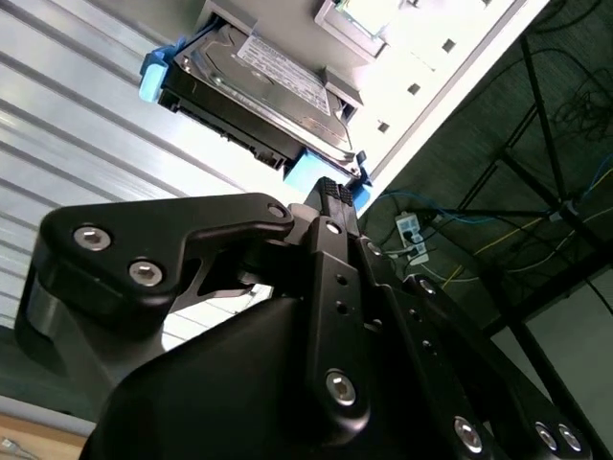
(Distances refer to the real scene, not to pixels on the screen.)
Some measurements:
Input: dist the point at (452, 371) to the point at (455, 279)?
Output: Looks like 157.1 centimeters.
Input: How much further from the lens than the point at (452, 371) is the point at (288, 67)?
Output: I'd say 17.0 centimeters.
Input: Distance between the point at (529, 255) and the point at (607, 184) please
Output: Close to 35.5 centimeters.
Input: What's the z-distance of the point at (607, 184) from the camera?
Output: Maybe 130.9 centimeters.
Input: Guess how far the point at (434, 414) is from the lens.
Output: Maybe 6.8 centimeters.
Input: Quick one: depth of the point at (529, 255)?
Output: 146.9 centimeters.
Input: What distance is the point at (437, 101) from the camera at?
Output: 32.0 centimeters, roughly.
